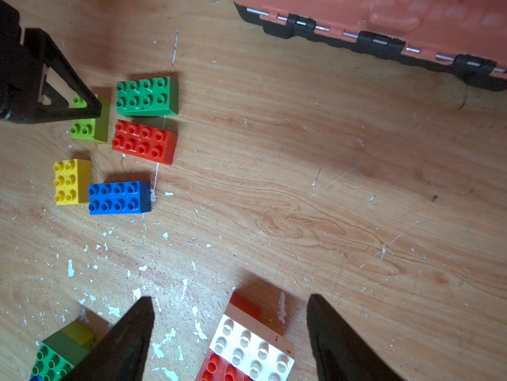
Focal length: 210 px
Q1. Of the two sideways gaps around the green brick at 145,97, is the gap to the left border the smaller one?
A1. yes

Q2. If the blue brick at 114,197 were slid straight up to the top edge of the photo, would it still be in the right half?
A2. no

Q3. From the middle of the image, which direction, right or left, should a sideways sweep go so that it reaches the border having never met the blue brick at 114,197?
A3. right

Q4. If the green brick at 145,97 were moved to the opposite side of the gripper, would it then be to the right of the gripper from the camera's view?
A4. yes

